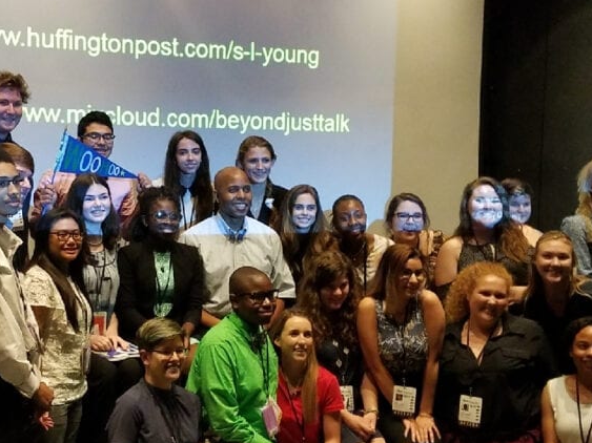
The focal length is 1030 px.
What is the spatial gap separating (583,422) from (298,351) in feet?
3.54

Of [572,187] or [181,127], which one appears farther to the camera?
[572,187]

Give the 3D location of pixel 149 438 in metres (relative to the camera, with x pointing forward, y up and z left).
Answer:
(3.25, -0.69, 0.46)

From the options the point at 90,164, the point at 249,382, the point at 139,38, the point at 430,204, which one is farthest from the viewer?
the point at 430,204

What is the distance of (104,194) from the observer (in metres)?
3.78

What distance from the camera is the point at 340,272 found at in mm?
3883

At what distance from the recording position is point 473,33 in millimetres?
6989

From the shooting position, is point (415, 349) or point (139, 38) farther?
point (139, 38)

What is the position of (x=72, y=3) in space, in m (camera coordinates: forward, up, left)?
(5.53, 1.18, 1.21)

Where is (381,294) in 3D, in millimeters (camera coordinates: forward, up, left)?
(4045, -284, -329)

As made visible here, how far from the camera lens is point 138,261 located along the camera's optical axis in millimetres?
3891

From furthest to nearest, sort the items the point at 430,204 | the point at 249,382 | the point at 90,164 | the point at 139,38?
the point at 430,204, the point at 139,38, the point at 90,164, the point at 249,382

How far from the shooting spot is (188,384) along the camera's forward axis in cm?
351

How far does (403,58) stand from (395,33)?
169 mm

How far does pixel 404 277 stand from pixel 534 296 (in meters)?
0.55

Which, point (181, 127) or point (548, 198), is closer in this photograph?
point (181, 127)

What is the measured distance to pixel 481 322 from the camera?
3.99 metres

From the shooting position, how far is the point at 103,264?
3858 mm

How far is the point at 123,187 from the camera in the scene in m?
4.30

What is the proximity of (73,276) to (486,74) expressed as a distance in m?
4.90

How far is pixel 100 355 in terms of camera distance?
370 centimetres

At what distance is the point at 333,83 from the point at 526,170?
6.11 feet

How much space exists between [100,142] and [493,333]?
1.82 meters
